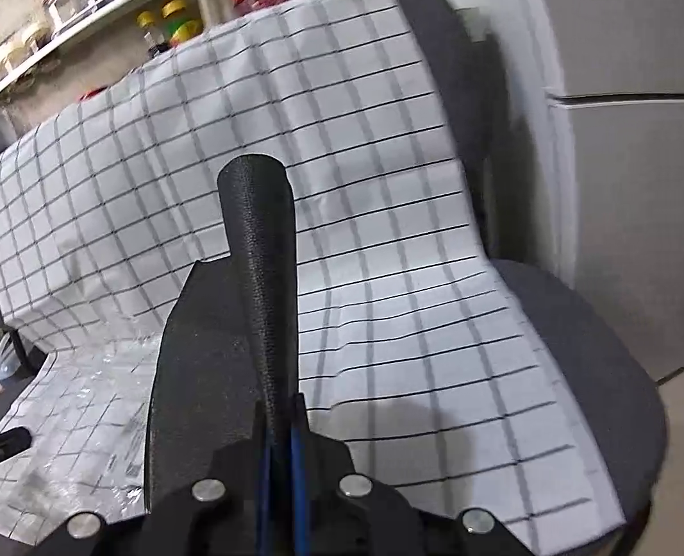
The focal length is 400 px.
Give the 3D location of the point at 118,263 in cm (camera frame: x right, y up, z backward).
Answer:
(-27.9, 2.3, -44.3)

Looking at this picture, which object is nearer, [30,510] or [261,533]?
[261,533]

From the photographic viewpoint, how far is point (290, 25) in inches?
15.58

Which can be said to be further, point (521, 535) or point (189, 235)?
point (189, 235)

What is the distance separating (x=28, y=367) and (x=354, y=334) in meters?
0.584

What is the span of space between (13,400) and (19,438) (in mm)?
357

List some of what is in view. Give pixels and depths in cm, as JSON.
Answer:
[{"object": "tubular handle", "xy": [261, 269], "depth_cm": 11.5}]

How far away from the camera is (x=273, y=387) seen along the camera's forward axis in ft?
0.348

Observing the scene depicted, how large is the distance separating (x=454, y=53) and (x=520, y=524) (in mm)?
448

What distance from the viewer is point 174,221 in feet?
1.461

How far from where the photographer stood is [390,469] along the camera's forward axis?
233mm

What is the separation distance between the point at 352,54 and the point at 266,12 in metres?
0.122

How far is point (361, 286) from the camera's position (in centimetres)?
45.9

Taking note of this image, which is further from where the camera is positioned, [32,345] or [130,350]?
[32,345]

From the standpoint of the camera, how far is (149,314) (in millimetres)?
482

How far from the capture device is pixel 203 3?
64.1 cm

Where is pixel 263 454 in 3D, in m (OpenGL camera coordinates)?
(-0.018, -0.043, -0.089)

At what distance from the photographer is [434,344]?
1.092 feet
